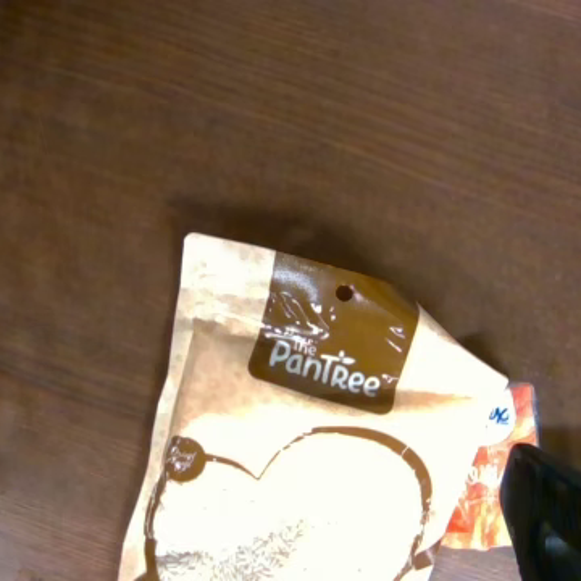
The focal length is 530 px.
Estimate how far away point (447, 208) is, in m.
0.271
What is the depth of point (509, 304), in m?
0.269
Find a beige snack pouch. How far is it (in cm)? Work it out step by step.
Position in the image: (326, 401)
Edges: (158, 407), (468, 469)
Apparent span = √((468 - 158)² + (469 - 407)²) = 316 px
True span ≈ 15.1 cm
Distance = focal length × true span / apparent span = 530 × 15.1 / 316 = 25.3 cm
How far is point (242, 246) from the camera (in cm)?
25.1
